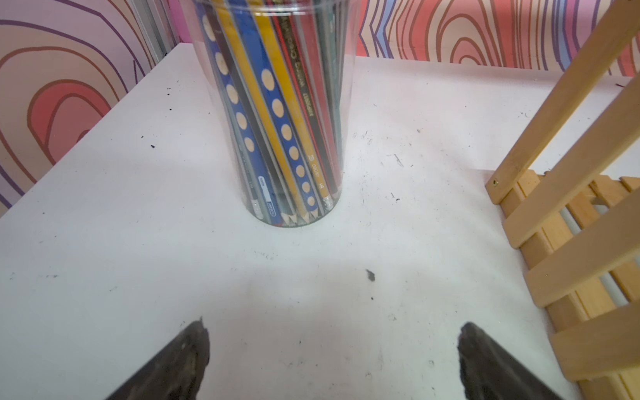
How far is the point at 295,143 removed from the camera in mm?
147

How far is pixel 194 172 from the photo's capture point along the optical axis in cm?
23.3

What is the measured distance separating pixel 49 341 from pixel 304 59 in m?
0.201

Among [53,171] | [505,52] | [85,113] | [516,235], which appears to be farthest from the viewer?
[505,52]

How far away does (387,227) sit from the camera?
0.658 ft

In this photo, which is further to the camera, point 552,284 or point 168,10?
point 168,10

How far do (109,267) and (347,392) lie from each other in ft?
0.554

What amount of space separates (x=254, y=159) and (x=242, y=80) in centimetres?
4.7

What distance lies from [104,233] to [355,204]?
18.9 cm

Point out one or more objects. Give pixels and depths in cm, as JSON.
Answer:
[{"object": "shelves", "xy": [599, 242], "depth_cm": 13.0}]

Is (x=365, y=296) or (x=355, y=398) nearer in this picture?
(x=355, y=398)

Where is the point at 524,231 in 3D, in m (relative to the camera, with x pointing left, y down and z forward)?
(-0.146, 0.021, 0.181)

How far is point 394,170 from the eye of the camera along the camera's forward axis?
9.35 inches

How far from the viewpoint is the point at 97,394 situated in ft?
0.460

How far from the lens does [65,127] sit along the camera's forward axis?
29.5 centimetres

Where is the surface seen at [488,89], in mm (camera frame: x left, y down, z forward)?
(-225, -138, 332)

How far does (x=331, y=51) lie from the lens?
0.121 metres

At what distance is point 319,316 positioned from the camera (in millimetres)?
162
